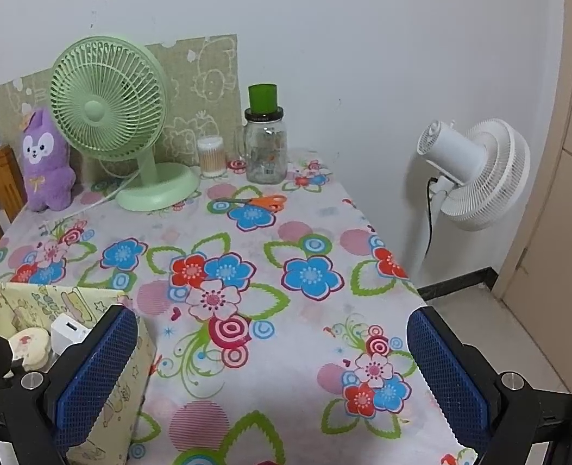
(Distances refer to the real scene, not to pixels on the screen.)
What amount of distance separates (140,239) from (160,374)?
0.861 ft

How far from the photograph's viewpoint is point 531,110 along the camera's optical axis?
86.3cm

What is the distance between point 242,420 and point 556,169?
4.086 ft

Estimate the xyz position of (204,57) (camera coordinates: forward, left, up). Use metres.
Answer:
(0.613, 0.167, 0.362)

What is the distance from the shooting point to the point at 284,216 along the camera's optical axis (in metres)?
0.560

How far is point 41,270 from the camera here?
0.444m

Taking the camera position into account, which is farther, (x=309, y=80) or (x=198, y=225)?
(x=309, y=80)

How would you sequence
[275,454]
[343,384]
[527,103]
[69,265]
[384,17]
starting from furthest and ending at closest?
1. [527,103]
2. [384,17]
3. [69,265]
4. [343,384]
5. [275,454]

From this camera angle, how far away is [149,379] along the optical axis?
31.4 centimetres

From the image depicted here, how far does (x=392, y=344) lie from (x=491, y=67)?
34.23 inches

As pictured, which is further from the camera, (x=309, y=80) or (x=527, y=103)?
(x=527, y=103)

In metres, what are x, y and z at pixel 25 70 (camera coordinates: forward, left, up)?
(0.503, 0.572, 0.349)

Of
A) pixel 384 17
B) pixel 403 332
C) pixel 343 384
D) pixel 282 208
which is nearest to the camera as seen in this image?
pixel 343 384

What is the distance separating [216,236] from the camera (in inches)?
20.49

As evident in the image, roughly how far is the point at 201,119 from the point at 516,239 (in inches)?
49.79

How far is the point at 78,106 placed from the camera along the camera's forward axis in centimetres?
41.5

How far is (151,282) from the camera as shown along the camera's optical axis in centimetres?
43.6

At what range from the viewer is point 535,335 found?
107.3 cm

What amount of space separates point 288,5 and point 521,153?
0.606 m

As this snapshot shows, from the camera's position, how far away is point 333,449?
0.257m

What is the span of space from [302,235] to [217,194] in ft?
0.674

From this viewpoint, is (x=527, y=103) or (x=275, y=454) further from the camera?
(x=527, y=103)

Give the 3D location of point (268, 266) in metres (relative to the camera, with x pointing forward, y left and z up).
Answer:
(0.461, 0.024, -0.048)
